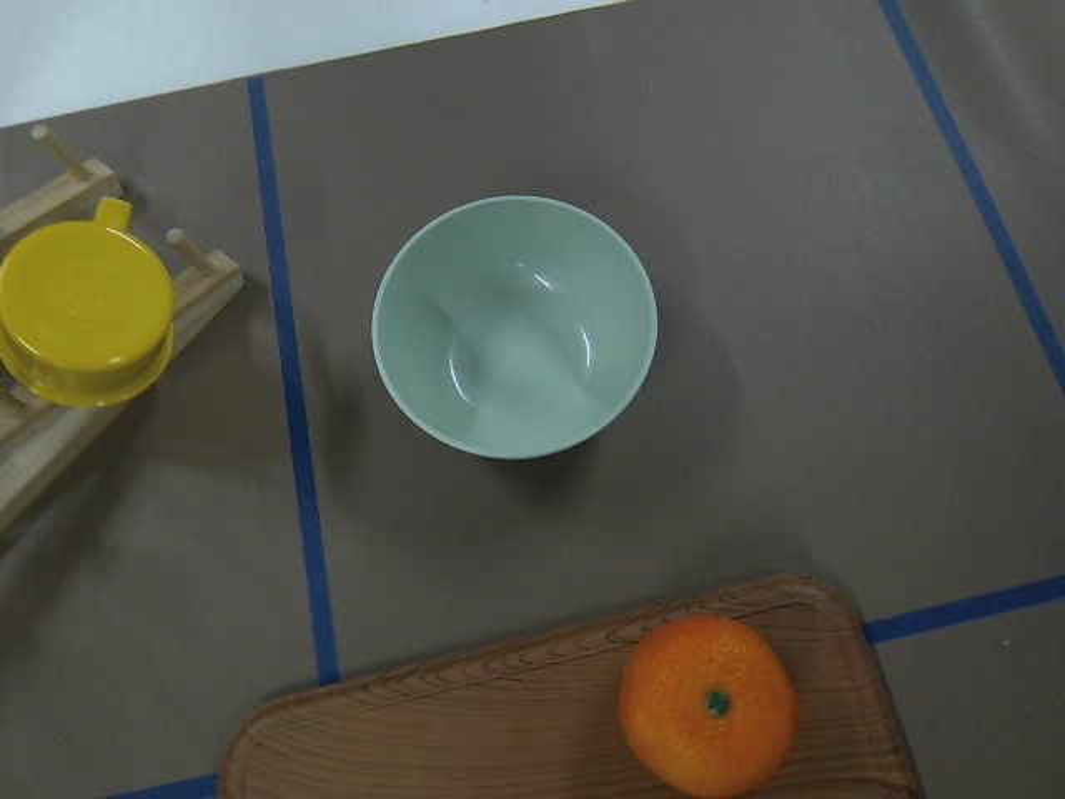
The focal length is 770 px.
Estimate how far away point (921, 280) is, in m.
0.390
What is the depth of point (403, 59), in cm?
42.7
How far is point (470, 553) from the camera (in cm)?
34.8
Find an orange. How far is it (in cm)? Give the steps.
Pixel: (708, 703)
Endpoints: (619, 706), (796, 706)
Span in the image = 796 - 619 = 177 px
Real span ≈ 7.0 cm
Distance from the camera = focal length * real span / span in the image = 770 * 7.0 / 177 = 30.5 cm
